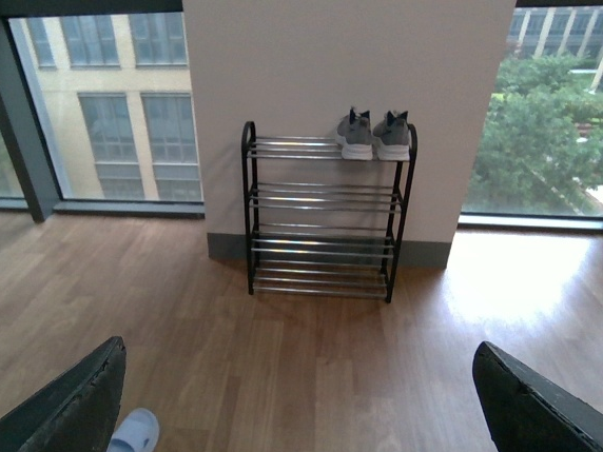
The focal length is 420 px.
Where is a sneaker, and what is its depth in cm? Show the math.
Location: (390, 132)
Edges: (391, 112), (391, 159)
Span in pixels = 159 − 112 = 47 px
Actual span ≈ 12.9 cm
Depth = focal length × actual span ÷ span in pixels = 420 × 12.9 ÷ 47 = 115.3 cm
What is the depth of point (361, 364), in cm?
112.4
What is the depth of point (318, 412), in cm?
100.1
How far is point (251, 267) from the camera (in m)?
1.400
